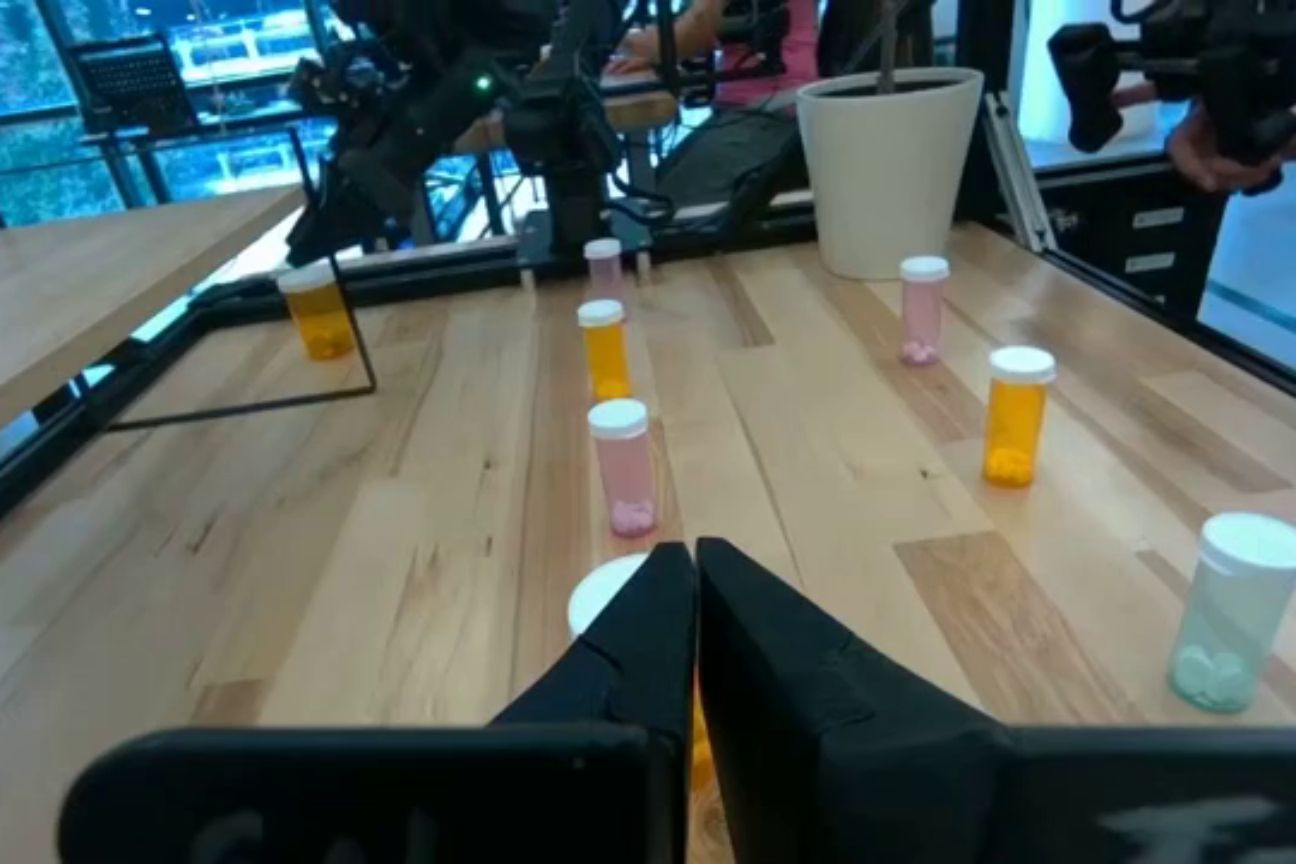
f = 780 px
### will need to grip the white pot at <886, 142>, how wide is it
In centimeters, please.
I'd put it at 11 centimeters.

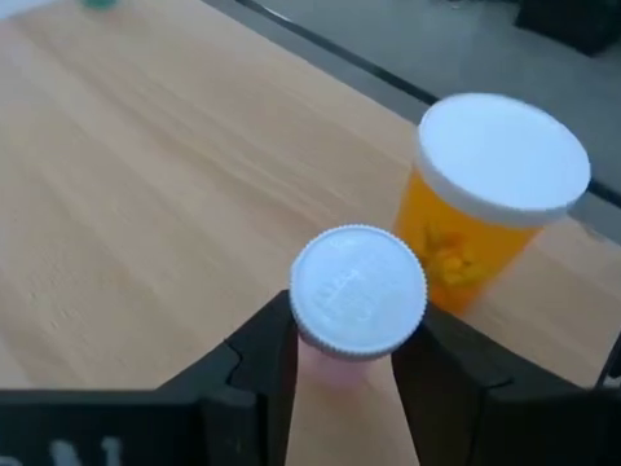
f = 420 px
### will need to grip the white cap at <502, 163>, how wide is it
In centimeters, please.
I'd put it at 4 centimeters.

